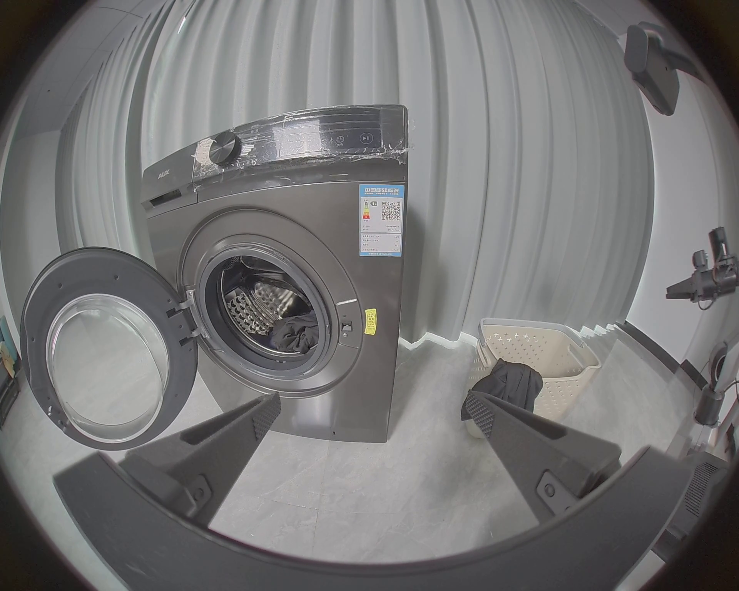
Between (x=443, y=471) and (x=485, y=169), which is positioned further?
(x=485, y=169)

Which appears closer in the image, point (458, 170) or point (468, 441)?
point (468, 441)

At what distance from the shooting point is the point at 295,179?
26.9 centimetres

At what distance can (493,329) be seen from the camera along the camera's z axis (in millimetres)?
626

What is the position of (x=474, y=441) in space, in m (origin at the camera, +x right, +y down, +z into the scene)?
(0.361, 0.504, 0.536)

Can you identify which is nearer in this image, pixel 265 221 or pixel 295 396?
pixel 265 221

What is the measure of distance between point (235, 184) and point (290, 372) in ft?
1.351

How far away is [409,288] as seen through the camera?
942 millimetres

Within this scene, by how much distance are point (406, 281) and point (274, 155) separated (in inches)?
30.55

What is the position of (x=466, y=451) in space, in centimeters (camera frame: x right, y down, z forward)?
(31.9, 51.5, 51.0)

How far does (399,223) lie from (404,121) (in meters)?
0.157

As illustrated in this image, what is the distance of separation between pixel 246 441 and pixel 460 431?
0.764m

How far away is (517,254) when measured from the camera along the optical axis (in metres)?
0.879

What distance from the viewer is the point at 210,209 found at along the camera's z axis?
28.9cm

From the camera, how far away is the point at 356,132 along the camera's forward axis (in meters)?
0.236

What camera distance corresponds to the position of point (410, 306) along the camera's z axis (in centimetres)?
97.0

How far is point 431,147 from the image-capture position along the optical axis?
65.5cm

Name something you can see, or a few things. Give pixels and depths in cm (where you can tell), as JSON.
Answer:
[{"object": "dark cloth", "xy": [296, 333], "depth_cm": 50.9}, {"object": "garment", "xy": [511, 382], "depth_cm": 38.2}, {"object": "machine door", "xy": [104, 350]}]
